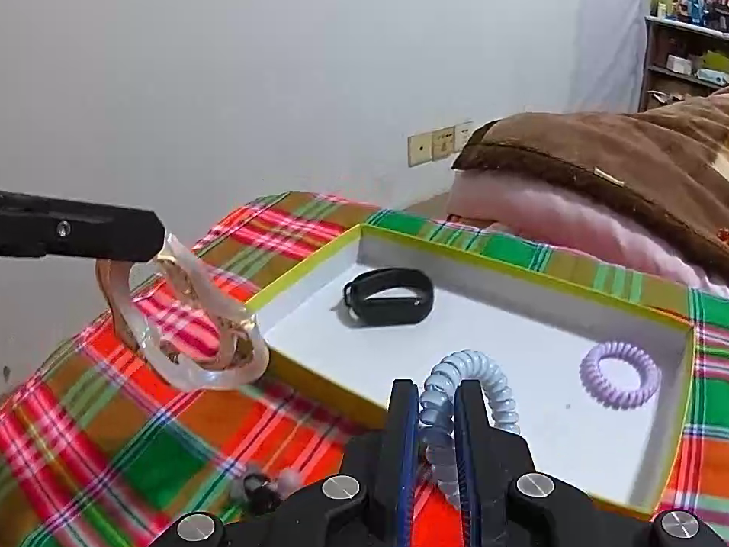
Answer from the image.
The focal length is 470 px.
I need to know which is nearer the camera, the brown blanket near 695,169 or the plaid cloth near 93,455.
the plaid cloth
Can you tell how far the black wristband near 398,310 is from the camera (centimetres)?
approximately 32.8 cm
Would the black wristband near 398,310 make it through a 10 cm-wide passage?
yep
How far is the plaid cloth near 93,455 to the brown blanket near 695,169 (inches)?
approximately 29.3 in
